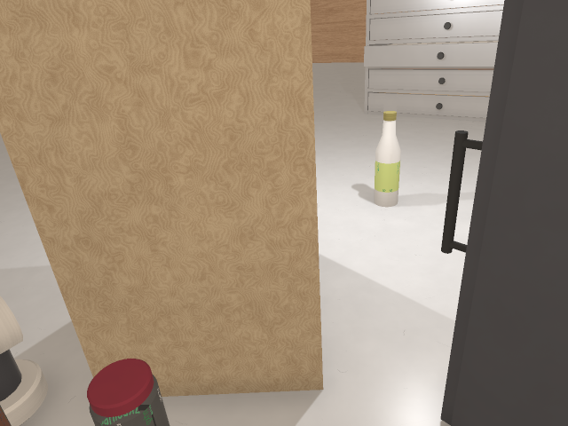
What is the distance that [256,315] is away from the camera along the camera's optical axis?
0.473 meters

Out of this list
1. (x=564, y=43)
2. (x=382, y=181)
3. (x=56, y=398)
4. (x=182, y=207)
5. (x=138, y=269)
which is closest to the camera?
(x=564, y=43)

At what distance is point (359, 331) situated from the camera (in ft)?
2.030

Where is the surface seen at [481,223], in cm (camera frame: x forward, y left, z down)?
(35.3, -17.5, 0.9)

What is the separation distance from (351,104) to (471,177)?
3.875ft

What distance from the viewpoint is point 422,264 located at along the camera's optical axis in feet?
2.532

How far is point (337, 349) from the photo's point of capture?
23.18 inches

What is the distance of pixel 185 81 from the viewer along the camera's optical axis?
0.358m

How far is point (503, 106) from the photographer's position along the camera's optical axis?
0.308 meters

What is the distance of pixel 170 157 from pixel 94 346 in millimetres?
274

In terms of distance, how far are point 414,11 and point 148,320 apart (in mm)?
1690

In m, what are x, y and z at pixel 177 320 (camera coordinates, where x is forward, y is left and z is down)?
(0.477, 0.128, 0.129)

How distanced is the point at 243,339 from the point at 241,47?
0.331m

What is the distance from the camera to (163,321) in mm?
478

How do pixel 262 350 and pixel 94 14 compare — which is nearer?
pixel 94 14

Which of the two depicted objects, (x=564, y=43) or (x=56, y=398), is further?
(x=56, y=398)

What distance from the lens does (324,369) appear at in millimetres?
556
